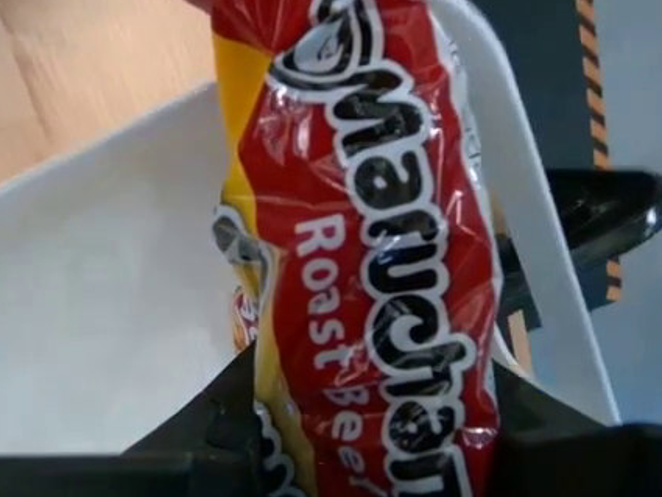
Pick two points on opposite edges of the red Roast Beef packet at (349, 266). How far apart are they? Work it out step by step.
True size ≈ 3.5 cm
Endpoints: (246, 284), (492, 243)
Apparent size = √((492 - 246)² + (284 - 243)²) = 249 px
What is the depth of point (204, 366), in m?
0.167
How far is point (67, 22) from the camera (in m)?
0.144
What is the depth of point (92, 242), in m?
0.155
